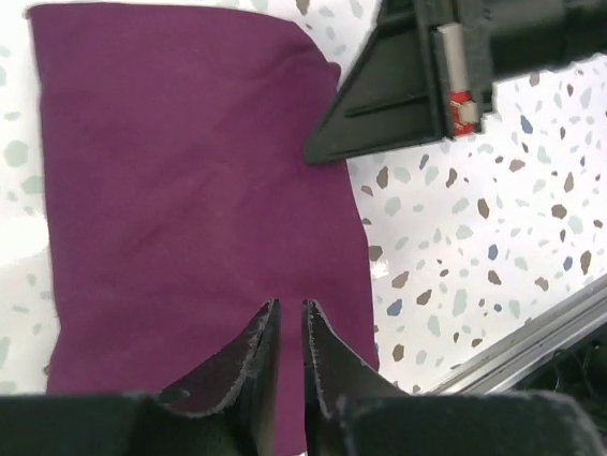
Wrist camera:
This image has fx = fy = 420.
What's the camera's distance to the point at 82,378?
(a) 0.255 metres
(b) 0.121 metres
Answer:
(a) 0.255 metres
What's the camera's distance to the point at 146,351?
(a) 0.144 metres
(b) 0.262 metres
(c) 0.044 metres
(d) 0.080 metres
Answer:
(b) 0.262 metres
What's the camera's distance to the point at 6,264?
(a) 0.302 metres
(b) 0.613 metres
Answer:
(a) 0.302 metres
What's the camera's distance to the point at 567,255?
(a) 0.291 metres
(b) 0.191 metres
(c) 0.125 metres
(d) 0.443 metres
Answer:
(d) 0.443 metres
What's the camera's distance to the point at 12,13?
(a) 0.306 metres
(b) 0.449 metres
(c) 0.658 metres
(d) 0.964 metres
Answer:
(a) 0.306 metres
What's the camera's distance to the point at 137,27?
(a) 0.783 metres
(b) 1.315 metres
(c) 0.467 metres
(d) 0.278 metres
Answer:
(d) 0.278 metres
